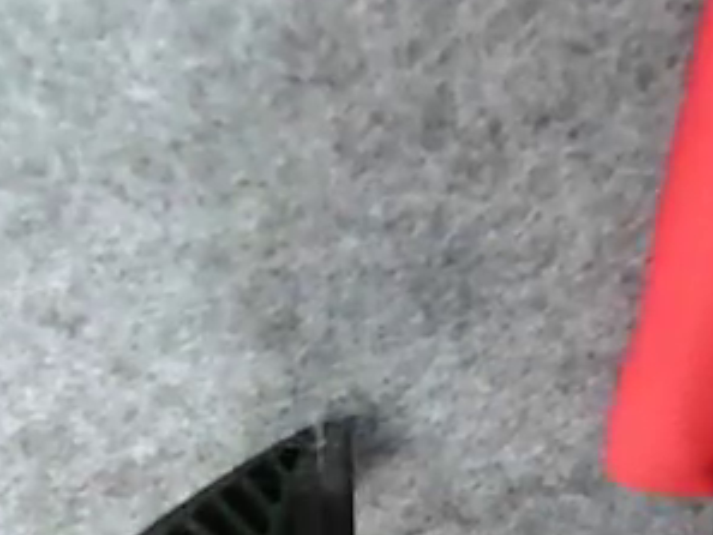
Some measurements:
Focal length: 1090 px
Input: Estimate, in the real 3D scene, the distance from the point at (368, 89) to the point at (37, 164). Measure in millimeters.
Output: 34 mm
Input: How far would I have to move to get from the point at (634, 202) to the point at (44, 397) in a straight line? Measure in millimeters.
Output: 67 mm
Input: Work out how far the point at (392, 183) is from the point at (450, 121). Measure in millimeters.
Output: 9 mm
Input: What depth does the camera see the point at (450, 121) at? Measure in millimeters.
Output: 108 mm
Input: How far away from the viewer does the point at (634, 202) sit? Measure in millimeters.
Output: 111 mm
